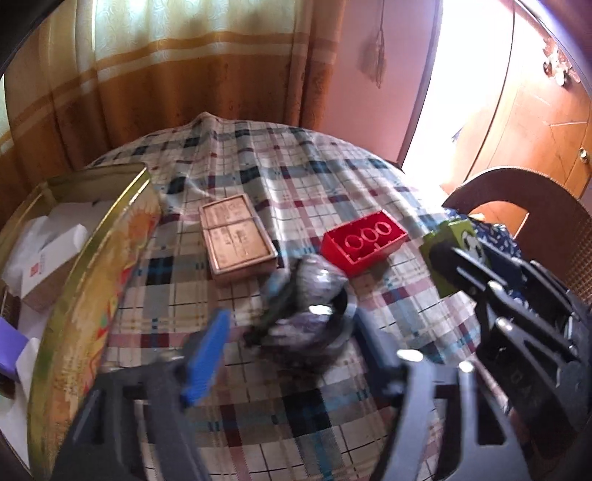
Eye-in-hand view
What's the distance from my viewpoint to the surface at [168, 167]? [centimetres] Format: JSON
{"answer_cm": 23.1}

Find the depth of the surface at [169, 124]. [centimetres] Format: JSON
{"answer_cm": 45.7}

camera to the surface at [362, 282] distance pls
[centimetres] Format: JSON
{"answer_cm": 15.4}

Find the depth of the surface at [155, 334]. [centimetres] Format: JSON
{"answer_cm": 11.8}

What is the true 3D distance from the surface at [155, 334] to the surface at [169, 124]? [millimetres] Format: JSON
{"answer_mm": 560}

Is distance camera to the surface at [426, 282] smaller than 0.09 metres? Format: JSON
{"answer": false}

